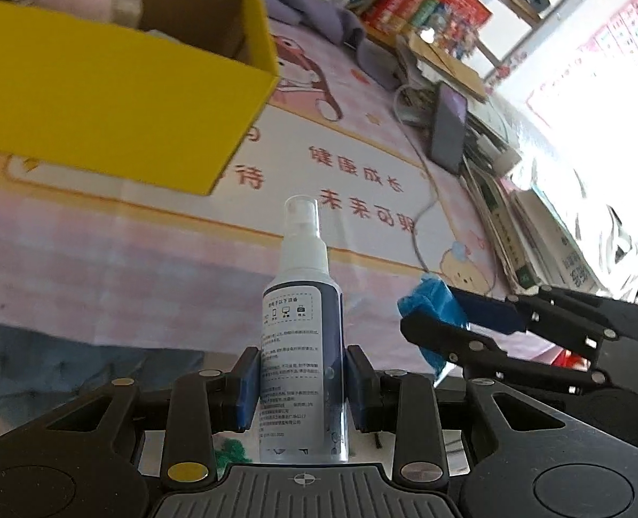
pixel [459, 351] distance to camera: 17.8 cm.
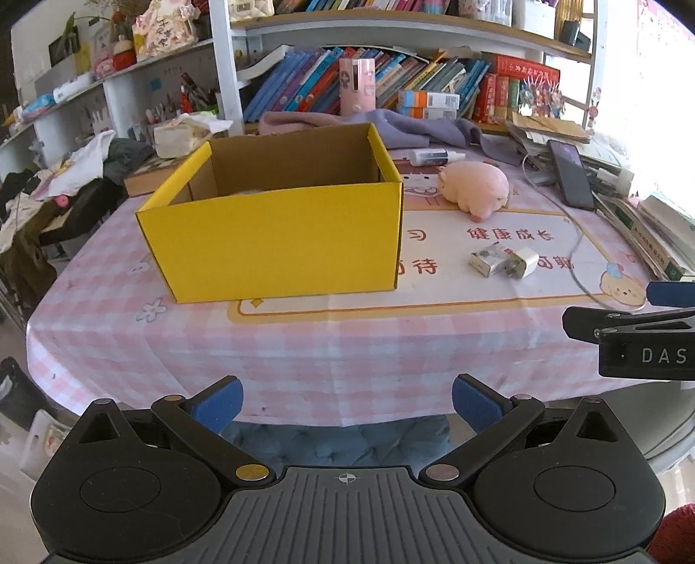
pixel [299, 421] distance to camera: 40.7 cm.
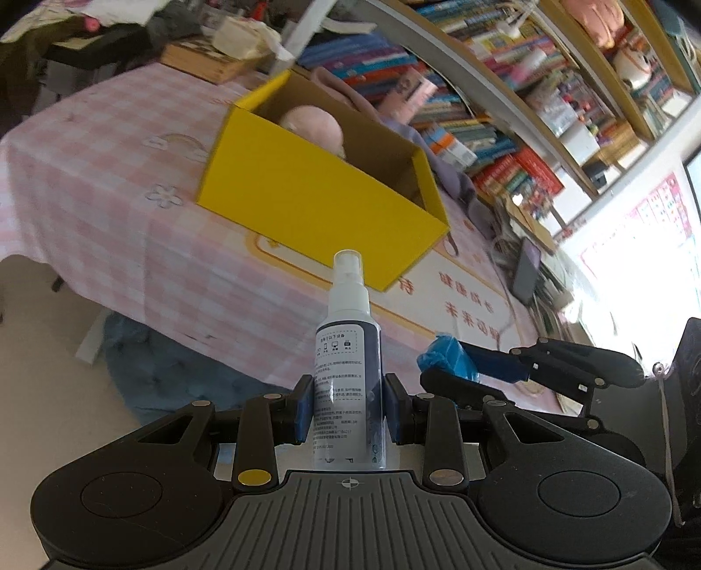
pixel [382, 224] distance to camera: 30.9 cm.
